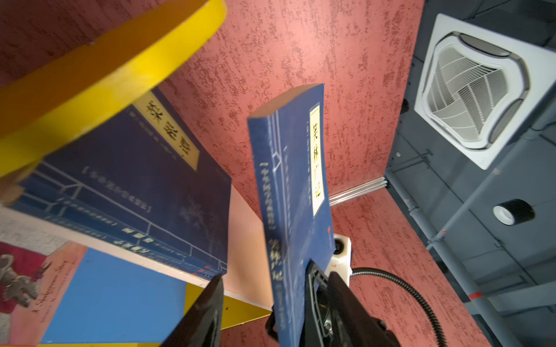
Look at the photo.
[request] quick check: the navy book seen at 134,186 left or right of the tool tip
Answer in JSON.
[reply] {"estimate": "left"}
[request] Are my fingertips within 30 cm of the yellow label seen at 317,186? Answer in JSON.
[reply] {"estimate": true}
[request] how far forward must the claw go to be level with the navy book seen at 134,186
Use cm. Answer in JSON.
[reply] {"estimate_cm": 6.2}
